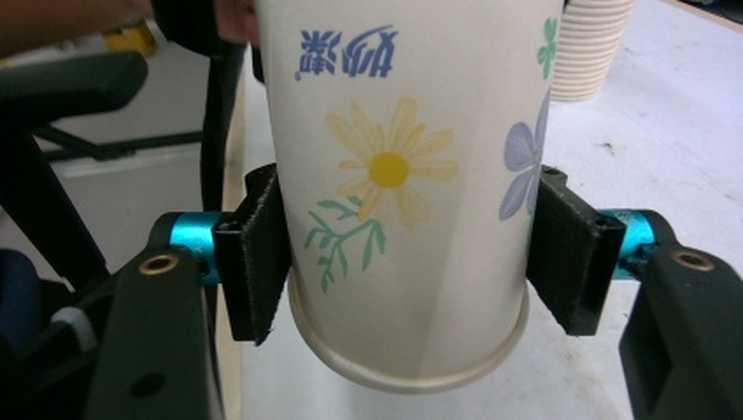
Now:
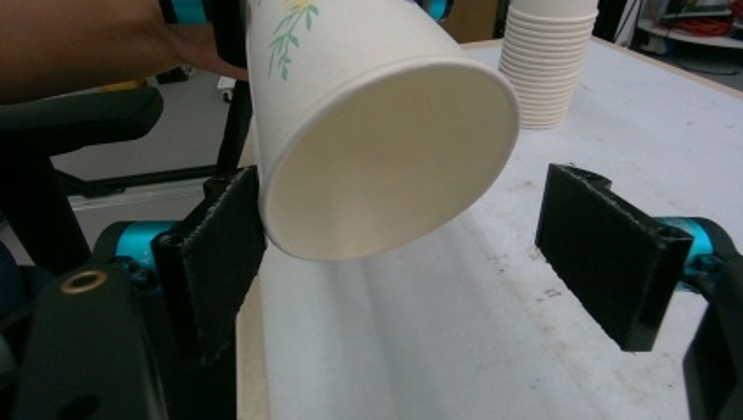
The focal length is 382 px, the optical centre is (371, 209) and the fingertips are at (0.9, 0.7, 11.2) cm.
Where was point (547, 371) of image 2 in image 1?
[571, 413]
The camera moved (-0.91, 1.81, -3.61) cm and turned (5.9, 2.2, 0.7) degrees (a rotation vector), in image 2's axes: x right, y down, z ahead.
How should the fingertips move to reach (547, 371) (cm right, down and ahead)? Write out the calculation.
Match in image 1: (571, 413)
Lens distortion: small
Without the rotation = (571, 413) rotated by (-5.9, -2.2, -0.7) degrees = (567, 459)
Disparity in y = 459 - 371 = 88 px
Pixels from centre = 459 - 209 = 250 px
Depth = (focal length * move down - pixels from centre * move ahead) / disparity = (382 * 1.81 - 250 * (-3.61)) / 88 = (691.42 - (-902.5)) / 88 = 1593.92 / 88 = 18.1 cm
Right of the camera = (x - centre x) * depth / focal length = (547 - 371) * 18.1 / 382 = 8.3 cm
Down from the camera = (y - centre y) * depth / focal length = (371 - 209) * 18.1 / 382 = 7.7 cm
From the fingertips = (right, down, depth) - fingertips = (8.3, 7.7, 18.1) - (0.9, 0.7, 11.2) = (7.4, 7.0, 6.9) cm
Between the fingers? no
